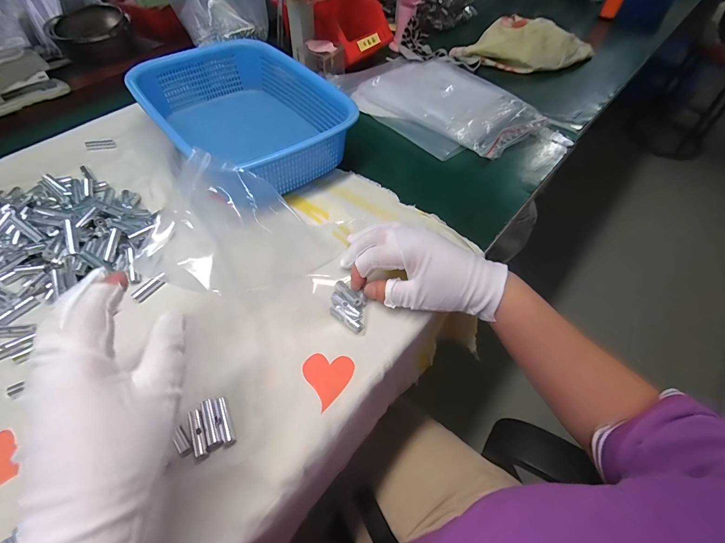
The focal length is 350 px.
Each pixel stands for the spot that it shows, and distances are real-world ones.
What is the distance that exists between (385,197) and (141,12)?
0.567 m

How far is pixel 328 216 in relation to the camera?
0.412m

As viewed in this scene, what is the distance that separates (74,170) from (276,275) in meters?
0.321

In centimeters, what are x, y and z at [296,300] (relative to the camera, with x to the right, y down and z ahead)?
(-6.4, 2.8, 33.9)

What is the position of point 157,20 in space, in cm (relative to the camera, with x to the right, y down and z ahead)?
(-35.7, -43.8, 61.1)

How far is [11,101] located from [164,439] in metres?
0.574

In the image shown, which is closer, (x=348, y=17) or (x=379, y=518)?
(x=379, y=518)

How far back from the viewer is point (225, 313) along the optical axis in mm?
325

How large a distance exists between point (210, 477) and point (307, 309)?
15.0 centimetres

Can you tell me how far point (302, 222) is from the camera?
0.401 metres

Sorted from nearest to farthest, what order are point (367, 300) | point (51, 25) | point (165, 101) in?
point (367, 300) < point (165, 101) < point (51, 25)

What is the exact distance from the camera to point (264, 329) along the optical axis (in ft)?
1.043

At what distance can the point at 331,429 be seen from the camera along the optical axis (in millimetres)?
273

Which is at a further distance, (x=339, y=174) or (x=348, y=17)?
(x=348, y=17)

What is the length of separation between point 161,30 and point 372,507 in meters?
0.822

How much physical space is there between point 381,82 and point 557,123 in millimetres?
278

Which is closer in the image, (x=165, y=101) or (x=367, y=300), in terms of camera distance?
(x=367, y=300)

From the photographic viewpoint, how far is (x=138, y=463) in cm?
17.4

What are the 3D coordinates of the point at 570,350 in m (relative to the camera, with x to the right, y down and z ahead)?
(0.185, 0.070, 0.312)

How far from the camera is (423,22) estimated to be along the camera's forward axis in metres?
0.769

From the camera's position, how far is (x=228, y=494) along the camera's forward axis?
9.73 inches

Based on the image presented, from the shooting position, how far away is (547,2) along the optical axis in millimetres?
1047

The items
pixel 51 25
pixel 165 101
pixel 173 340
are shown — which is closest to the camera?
pixel 173 340
